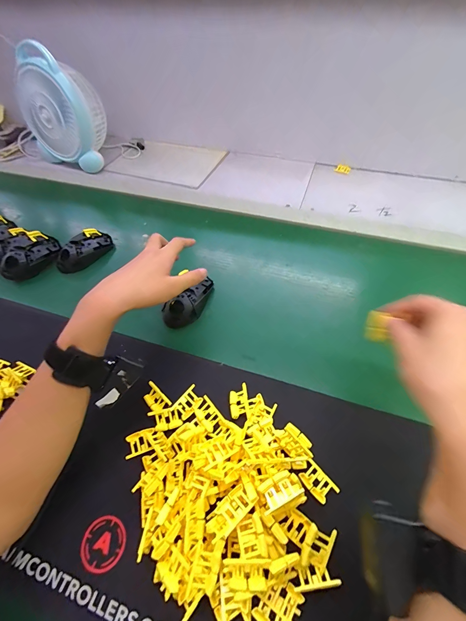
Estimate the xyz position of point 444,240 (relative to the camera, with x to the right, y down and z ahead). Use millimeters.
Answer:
(459, -152, 604)

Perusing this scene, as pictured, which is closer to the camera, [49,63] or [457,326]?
[457,326]

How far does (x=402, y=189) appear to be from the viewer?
2.235 feet

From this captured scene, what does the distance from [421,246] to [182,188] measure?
595 millimetres

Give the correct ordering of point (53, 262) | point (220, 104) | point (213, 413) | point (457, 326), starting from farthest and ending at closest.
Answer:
point (220, 104)
point (53, 262)
point (213, 413)
point (457, 326)

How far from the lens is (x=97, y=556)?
29.8 cm

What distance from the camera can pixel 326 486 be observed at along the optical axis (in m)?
0.315

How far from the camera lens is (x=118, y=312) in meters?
0.310

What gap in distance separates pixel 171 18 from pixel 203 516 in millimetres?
1291

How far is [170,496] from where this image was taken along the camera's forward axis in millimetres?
300

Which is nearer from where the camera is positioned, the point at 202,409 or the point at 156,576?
the point at 156,576

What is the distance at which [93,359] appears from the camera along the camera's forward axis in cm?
30.1

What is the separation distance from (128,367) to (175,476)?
14.0 cm

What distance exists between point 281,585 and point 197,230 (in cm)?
60.7

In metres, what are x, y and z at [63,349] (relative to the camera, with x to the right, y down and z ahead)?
(-0.176, 0.040, 0.289)

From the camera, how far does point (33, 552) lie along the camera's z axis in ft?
0.980

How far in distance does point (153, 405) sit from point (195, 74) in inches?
52.23

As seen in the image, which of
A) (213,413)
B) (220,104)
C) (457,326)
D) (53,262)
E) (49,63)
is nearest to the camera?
(457,326)

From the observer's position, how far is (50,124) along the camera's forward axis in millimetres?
725

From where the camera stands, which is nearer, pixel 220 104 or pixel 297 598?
pixel 297 598

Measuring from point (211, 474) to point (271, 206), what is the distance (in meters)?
0.582

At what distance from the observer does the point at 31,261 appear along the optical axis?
534 millimetres

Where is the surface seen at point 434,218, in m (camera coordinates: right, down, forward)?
(0.462, -0.211, 0.636)
